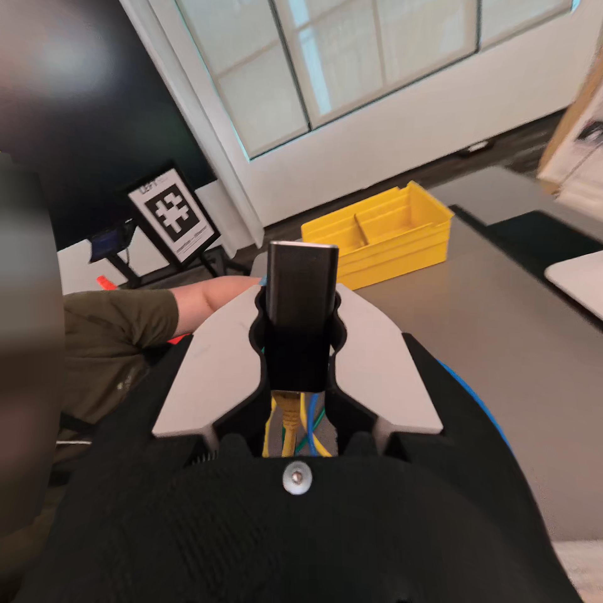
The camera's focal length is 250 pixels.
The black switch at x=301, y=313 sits 10.6 centimeters from the camera.
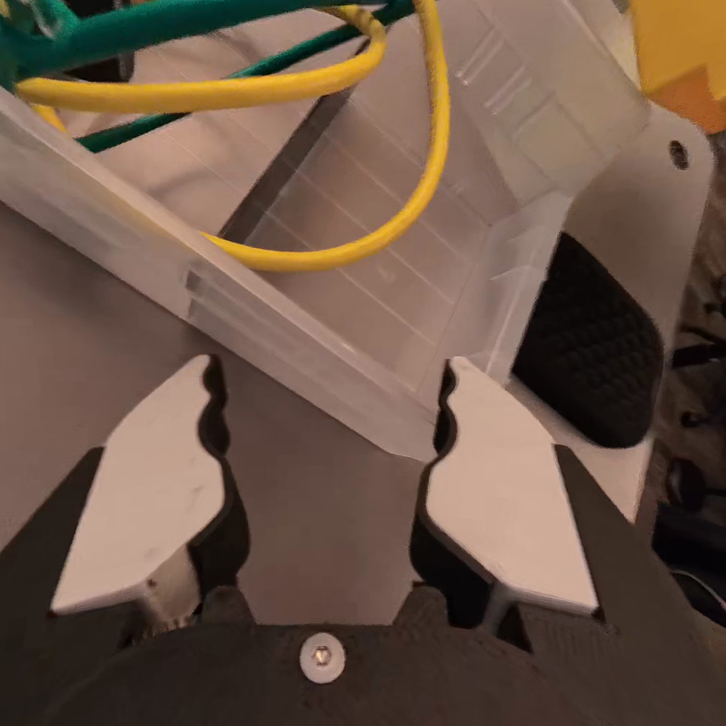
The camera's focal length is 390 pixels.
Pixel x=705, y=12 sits 19.1 centimeters from the camera.
